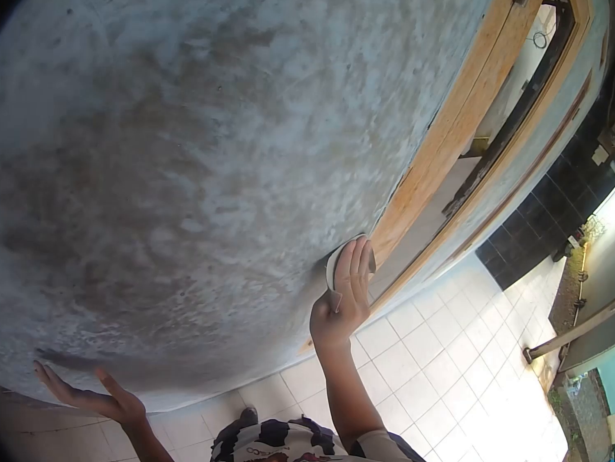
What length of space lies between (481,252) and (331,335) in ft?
9.010

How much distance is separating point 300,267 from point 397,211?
0.495ft

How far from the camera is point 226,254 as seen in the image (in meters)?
0.217

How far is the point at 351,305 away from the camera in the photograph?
30.9cm

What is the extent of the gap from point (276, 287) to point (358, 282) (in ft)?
0.366

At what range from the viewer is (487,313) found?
195.4cm

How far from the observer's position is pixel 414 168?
262 mm

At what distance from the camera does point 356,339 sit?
1698 millimetres

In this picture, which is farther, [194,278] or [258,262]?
[258,262]

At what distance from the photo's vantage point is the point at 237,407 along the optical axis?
1253 mm

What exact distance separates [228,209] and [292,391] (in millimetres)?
1579

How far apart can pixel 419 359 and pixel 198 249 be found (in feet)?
6.337

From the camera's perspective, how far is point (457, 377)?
4.925 ft

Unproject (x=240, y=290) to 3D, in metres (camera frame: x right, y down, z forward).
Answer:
(-0.081, 0.070, 0.287)

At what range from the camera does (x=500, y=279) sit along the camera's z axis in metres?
2.223

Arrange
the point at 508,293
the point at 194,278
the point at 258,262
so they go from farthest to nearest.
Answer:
the point at 508,293, the point at 258,262, the point at 194,278

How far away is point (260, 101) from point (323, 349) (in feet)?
1.112

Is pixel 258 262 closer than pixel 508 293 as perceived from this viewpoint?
Yes

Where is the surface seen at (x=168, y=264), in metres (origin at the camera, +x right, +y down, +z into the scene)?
(-0.115, 0.027, 0.185)

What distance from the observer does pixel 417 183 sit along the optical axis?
0.295 meters

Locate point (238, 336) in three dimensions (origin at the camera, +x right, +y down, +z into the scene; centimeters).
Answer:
(-13.0, 19.2, 42.6)

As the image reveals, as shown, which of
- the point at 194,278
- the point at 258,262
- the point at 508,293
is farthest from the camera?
the point at 508,293
